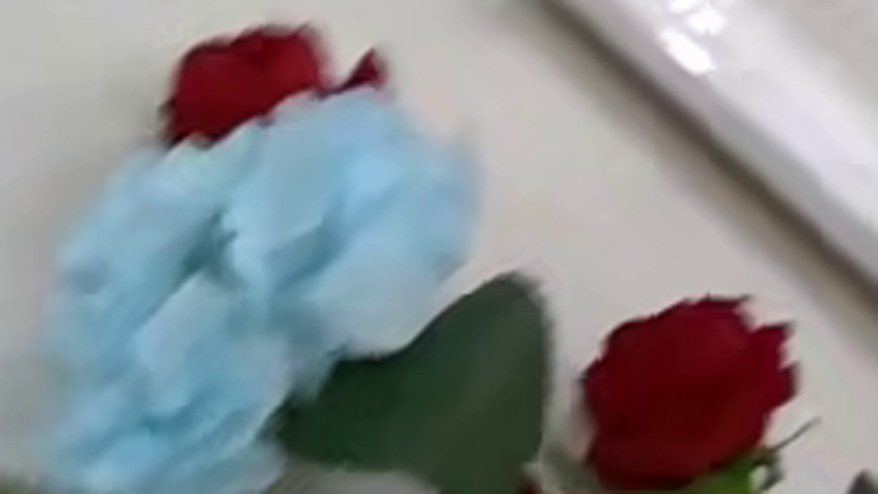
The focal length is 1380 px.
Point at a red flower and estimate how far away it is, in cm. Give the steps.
Position in the image: (673, 401)
Opposite edges: (585, 400), (795, 387)
Size in pixels = sqrt((795 - 585)^2 + (400 - 387)^2) = 210 px
Physical size: about 7.9 cm
Distance from the camera = focal length * physical size / size in pixels = 1380 * 7.9 / 210 = 51.9 cm
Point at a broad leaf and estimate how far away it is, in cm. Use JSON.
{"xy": [473, 401], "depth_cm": 35.8}
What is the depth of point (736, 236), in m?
0.71
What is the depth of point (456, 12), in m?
0.69
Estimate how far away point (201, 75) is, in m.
0.46
